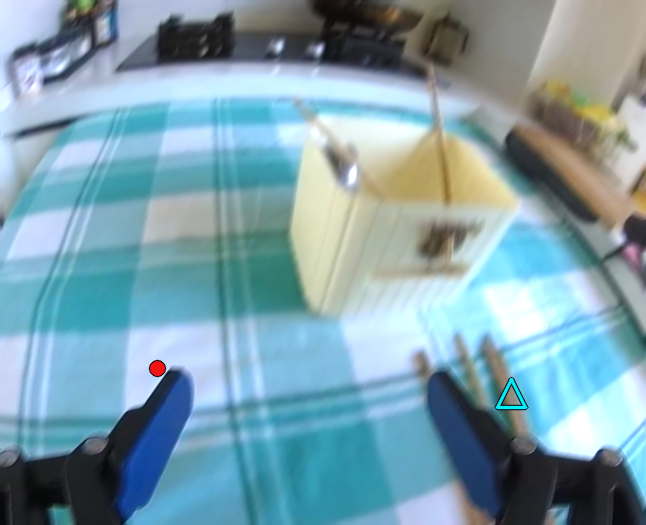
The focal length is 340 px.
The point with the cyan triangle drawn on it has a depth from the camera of 260mm.
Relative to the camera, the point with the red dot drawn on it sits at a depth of 224mm.
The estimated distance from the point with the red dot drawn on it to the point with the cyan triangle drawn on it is 302mm.
